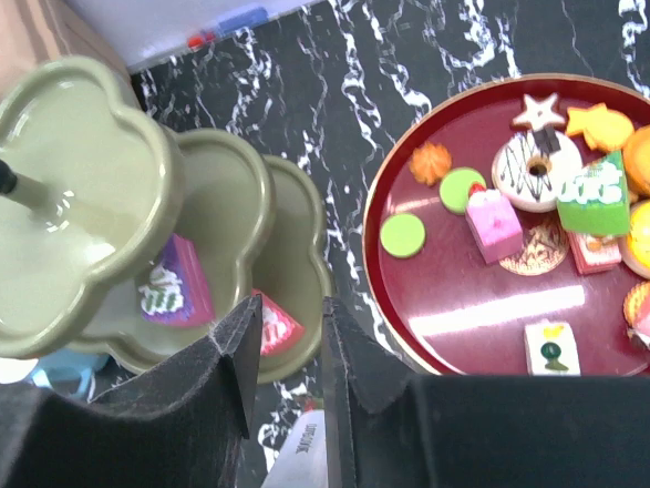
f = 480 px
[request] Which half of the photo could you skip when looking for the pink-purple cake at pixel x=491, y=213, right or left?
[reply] Left
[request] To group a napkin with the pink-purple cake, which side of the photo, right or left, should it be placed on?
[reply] Right
